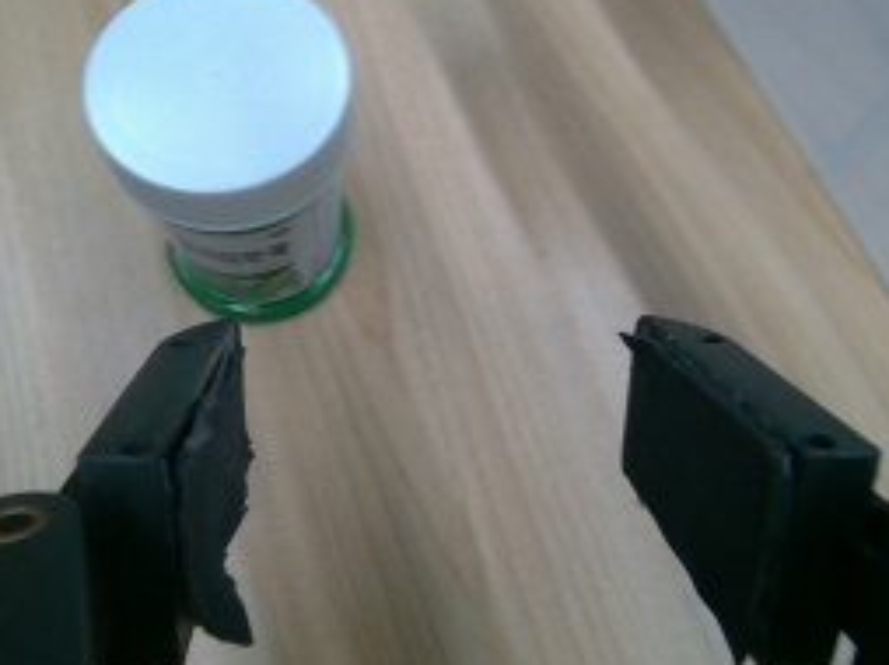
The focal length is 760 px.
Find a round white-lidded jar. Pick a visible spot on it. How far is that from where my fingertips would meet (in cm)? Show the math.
Where the fingertips would meet: pixel (433, 363), depth ≈ 11.2 cm
Round white-lidded jar: pixel (218, 64), depth ≈ 11.5 cm
Forward = object depth − fingertip depth = 11.5 − 11.2 = 0.3 cm
Right of the fingertips ≈ -3.2 cm
Down from the fingertips ≈ -4.5 cm
Distance = √(forward² + right² + down²) = √(0.3² + (-3.2)² + (-4.5)²) = 5.5 cm
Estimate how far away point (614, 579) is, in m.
0.141
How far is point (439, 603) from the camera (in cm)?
13.9
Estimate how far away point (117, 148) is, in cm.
11.0
